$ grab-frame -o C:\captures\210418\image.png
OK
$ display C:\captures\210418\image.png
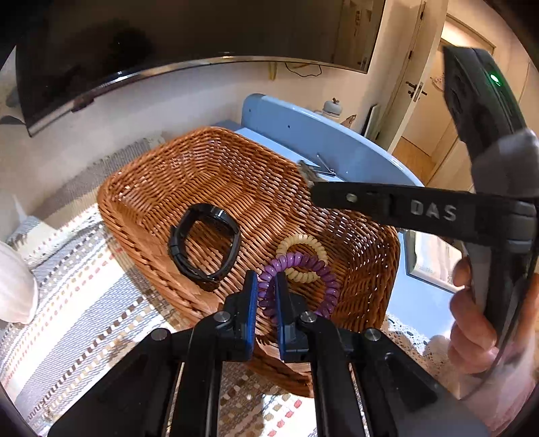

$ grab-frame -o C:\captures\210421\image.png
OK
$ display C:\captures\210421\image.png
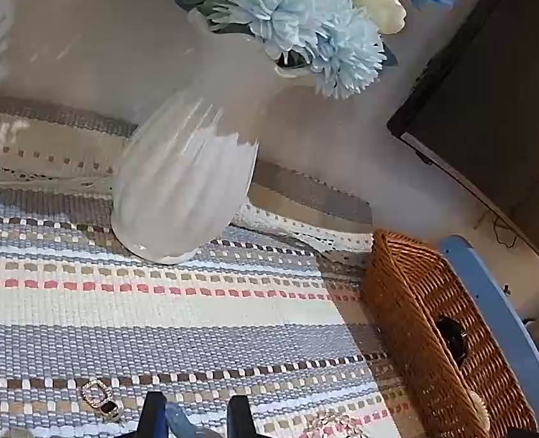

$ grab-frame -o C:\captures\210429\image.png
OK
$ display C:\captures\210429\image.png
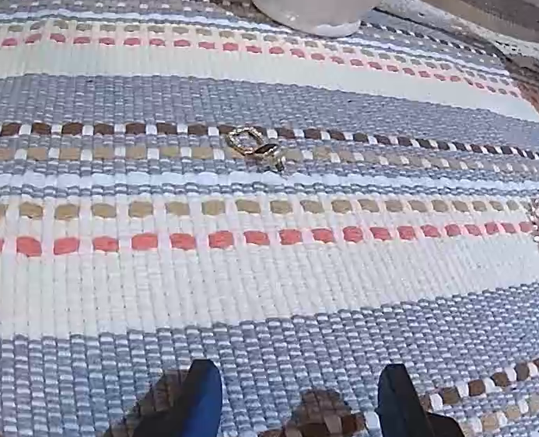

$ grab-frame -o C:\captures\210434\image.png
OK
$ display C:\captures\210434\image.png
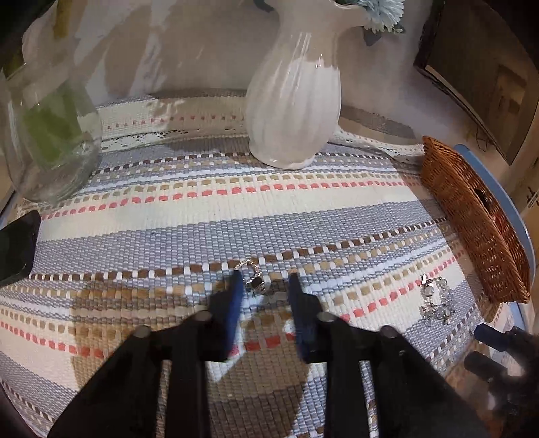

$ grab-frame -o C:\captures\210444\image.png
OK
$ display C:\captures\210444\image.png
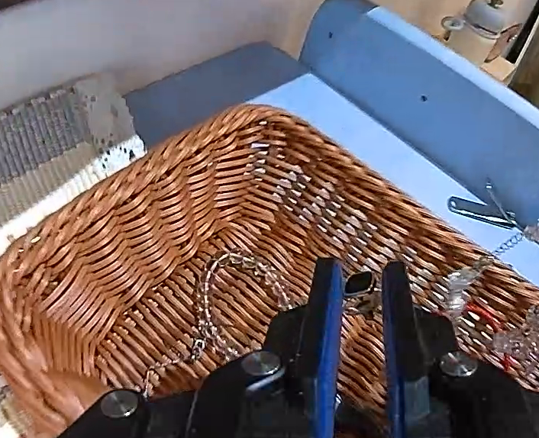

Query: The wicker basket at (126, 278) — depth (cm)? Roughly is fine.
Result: 22
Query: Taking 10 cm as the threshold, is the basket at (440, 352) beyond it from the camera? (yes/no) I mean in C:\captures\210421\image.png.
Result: yes
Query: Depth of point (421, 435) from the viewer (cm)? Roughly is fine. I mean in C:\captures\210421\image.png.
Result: 31
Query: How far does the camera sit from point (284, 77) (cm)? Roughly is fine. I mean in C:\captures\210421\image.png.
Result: 21
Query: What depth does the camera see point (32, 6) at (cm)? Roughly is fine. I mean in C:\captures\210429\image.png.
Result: 23
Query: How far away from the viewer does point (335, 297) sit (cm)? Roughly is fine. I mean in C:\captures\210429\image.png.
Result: 16
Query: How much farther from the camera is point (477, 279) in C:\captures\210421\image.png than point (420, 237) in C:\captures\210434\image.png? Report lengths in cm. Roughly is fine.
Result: 40
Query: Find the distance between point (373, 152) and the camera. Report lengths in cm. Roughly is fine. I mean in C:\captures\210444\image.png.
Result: 35
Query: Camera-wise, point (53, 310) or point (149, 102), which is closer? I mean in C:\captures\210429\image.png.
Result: point (53, 310)
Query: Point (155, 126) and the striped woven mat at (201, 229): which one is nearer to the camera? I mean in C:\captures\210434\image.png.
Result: striped woven mat at (201, 229)
